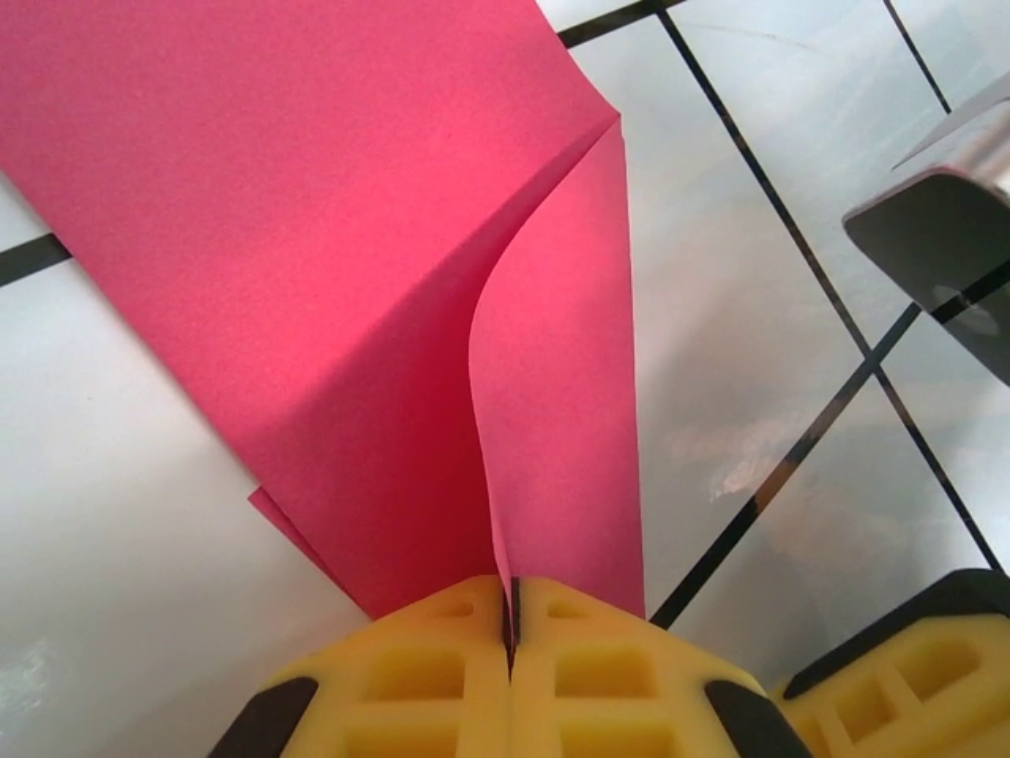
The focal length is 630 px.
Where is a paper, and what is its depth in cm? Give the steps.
Position in the image: (292, 185)
Endpoints: (116, 307), (629, 304)
Span in the image = √((629 - 116)² + (307 - 304)²) = 513 px
Real span ≈ 8.5 cm
Distance from the camera = focal length · real span / span in the image = 630 · 8.5 / 513 = 10.4 cm
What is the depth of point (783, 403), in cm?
13.6
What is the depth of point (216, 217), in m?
0.090
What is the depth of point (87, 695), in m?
0.073
